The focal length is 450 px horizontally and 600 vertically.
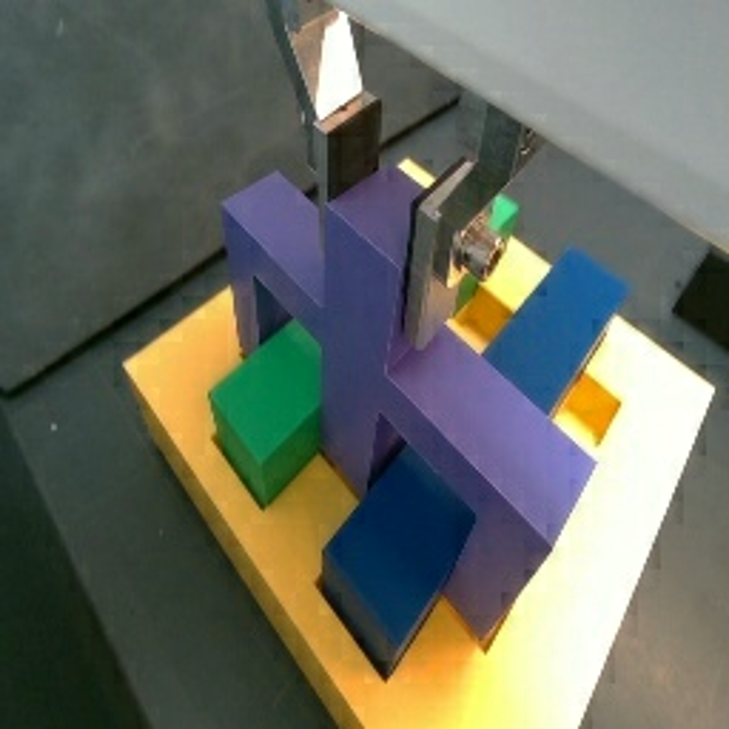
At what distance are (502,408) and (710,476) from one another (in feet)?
0.763

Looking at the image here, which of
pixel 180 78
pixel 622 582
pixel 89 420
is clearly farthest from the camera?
pixel 180 78

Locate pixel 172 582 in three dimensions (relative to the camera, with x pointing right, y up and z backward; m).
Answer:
(-0.096, -0.084, -0.231)

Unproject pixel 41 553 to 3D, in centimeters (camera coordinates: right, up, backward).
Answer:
(-15.2, -6.7, -21.3)

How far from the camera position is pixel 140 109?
12.34 inches

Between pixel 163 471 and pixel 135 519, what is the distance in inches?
0.99

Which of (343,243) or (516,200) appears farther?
(516,200)

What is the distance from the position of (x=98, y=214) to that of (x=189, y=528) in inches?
6.87

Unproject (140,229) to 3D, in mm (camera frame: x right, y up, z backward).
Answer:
(-153, 74, -315)

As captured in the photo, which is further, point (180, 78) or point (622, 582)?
point (180, 78)

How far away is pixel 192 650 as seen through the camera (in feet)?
0.709

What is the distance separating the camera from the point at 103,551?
0.777 feet

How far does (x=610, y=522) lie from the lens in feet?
0.680

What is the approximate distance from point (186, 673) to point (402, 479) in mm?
130

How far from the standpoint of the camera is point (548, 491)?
134mm

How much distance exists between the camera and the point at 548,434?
143mm

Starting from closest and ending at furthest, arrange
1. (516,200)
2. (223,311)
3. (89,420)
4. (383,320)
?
(383,320), (223,311), (89,420), (516,200)

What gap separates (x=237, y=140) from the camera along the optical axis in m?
0.355

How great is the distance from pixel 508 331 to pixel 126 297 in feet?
0.833

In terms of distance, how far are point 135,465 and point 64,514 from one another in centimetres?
4.0

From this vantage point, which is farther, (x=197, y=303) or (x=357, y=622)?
(x=197, y=303)

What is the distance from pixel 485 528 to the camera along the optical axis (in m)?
0.145

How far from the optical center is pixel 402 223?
13.3 cm
